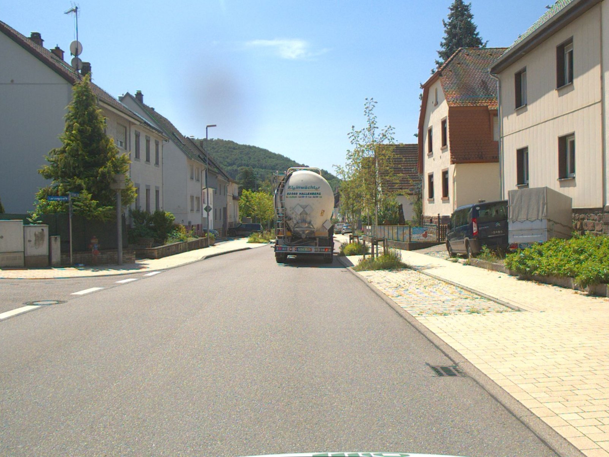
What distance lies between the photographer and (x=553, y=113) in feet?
65.8

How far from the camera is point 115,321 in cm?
980

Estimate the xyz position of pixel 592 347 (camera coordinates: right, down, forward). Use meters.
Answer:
(3.41, 1.34, 7.17)

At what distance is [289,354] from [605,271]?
24.0 feet

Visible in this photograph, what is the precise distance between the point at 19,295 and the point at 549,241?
12600 mm

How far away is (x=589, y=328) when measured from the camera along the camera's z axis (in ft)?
27.3

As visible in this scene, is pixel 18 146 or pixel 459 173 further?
pixel 459 173

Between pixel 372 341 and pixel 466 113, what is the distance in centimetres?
2697

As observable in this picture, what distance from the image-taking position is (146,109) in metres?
56.9

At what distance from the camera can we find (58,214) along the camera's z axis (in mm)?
21887

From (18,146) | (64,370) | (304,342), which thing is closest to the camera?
(64,370)

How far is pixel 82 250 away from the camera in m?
22.4

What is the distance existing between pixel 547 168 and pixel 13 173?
22366mm

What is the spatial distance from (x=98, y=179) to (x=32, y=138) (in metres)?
6.85

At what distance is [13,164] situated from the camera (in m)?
27.7

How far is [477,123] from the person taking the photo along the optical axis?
32.9 meters

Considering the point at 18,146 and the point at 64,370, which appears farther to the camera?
the point at 18,146

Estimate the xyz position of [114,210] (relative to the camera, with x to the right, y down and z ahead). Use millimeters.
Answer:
(-7105, -650, 23270)

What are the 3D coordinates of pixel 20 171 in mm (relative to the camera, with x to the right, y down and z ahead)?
(-12408, -2394, 27413)

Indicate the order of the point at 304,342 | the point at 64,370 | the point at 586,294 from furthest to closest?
the point at 586,294, the point at 304,342, the point at 64,370

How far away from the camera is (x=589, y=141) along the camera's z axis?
17.8 metres

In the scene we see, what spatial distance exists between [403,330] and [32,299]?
7.83 m
